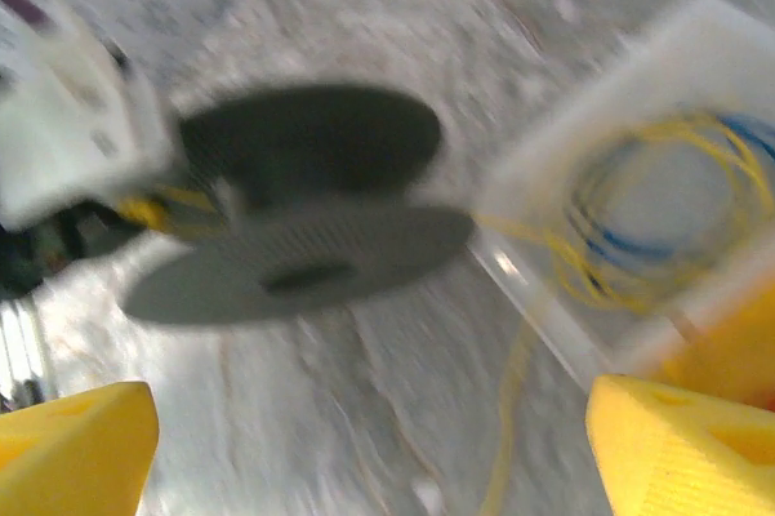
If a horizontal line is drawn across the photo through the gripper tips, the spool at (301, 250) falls above it.
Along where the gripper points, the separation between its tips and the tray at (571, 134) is 8 in.
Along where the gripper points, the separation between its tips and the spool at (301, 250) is 5 in.
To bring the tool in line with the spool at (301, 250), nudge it left.
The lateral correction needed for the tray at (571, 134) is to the right.
